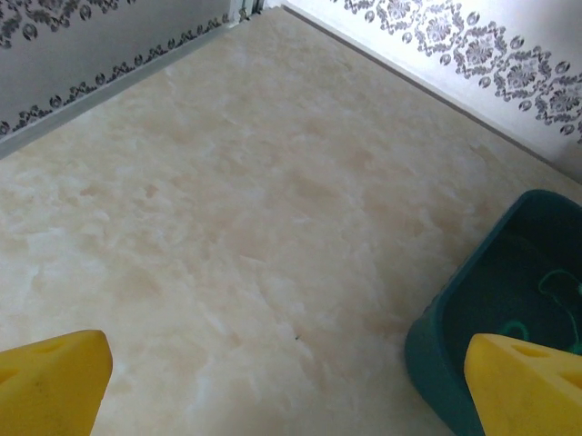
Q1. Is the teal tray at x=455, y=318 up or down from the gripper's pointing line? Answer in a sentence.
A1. In the gripper's own frame, the vertical direction toward the teal tray at x=455, y=318 is down.

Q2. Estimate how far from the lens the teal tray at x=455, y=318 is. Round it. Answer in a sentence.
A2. The teal tray at x=455, y=318 has a depth from the camera of 31 centimeters.

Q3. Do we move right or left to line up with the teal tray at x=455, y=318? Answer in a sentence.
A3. To reach the teal tray at x=455, y=318, the hand has to go right.

